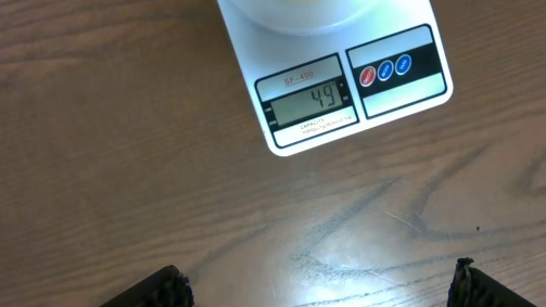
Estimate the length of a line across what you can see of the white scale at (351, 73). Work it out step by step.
True size: about 15.0 cm
Edge pixels: (240, 65), (428, 2)
Size in the image = sqrt((428 - 240)^2 + (65 - 2)^2) = 198 px
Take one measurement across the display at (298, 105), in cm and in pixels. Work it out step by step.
True size: about 5.1 cm
Edge pixels: (275, 113), (339, 93)
Size in the image = sqrt((339 - 275)^2 + (113 - 93)^2) = 67 px
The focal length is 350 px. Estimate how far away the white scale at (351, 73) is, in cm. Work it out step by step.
Depth = focal length * true size / size in the image = 350 * 15.0 / 198 = 26.5 cm
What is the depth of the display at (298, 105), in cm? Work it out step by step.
Depth = focal length * true size / size in the image = 350 * 5.1 / 67 = 26.6 cm
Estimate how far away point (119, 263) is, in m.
0.290
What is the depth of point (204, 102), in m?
0.287
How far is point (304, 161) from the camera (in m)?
0.290
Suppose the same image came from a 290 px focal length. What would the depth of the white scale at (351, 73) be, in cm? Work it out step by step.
Depth = focal length * true size / size in the image = 290 * 15.0 / 198 = 22.0 cm
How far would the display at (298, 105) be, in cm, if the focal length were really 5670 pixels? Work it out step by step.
Depth = focal length * true size / size in the image = 5670 * 5.1 / 67 = 431.6 cm
